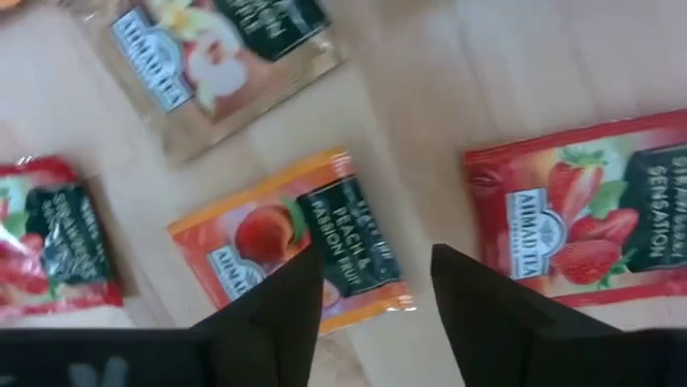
Would turning the camera right reduce the error in centring the red strawberry sachet near (581, 232)? Answer in JSON.
=> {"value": "yes"}
In a pixel editor, which arrow, left or right, would you hold to drag a marker placed on the orange peach sachet near (346, 239) over to the red strawberry sachet near (581, 232)? Answer in JSON.
=> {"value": "right"}
